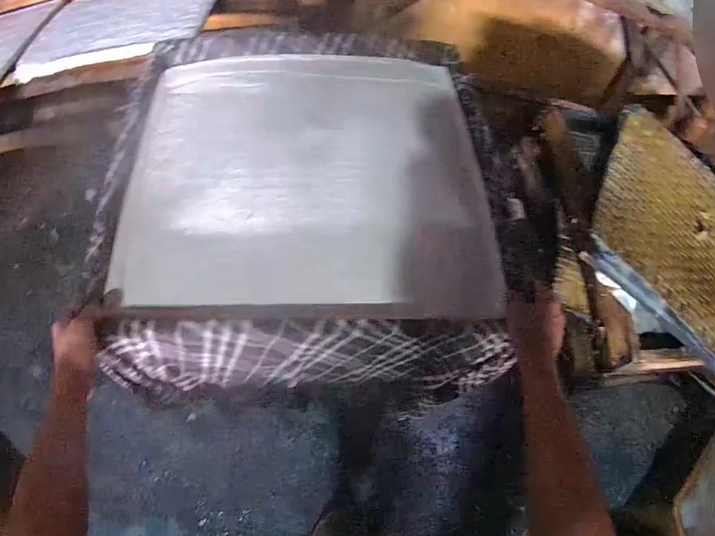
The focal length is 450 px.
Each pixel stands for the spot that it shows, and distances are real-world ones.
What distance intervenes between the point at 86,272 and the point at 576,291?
0.760 meters

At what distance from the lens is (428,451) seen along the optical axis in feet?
3.686

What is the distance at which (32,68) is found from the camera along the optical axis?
81.9cm

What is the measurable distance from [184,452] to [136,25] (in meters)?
1.137

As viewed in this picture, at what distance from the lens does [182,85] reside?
2.202 feet

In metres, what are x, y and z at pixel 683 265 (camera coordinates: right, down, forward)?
(0.582, -0.026, 0.635)

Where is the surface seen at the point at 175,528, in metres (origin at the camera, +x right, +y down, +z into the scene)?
(-0.467, 0.669, 0.939)

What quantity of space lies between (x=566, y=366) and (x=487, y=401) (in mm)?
416

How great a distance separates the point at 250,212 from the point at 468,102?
398 millimetres

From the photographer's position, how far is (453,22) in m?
1.368

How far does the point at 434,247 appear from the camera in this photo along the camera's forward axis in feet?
1.862

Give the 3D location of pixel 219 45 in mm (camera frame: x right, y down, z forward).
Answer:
(-233, -404, 696)

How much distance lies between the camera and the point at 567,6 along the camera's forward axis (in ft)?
4.382

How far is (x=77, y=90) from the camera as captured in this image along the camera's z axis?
4.782 feet

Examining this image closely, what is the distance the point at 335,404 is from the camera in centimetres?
111.2

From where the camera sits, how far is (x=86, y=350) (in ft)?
1.376

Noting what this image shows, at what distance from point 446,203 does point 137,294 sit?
16.83 inches
